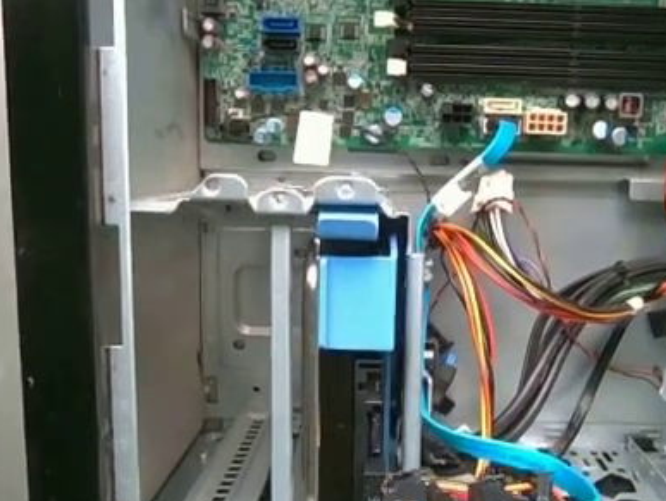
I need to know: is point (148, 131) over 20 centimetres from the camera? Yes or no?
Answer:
yes
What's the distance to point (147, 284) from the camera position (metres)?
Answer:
0.27 metres
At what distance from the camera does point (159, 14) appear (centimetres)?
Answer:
28 centimetres
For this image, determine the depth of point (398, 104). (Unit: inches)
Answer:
13 inches
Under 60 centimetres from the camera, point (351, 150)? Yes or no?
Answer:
yes
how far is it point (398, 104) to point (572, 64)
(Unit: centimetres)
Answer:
8 centimetres
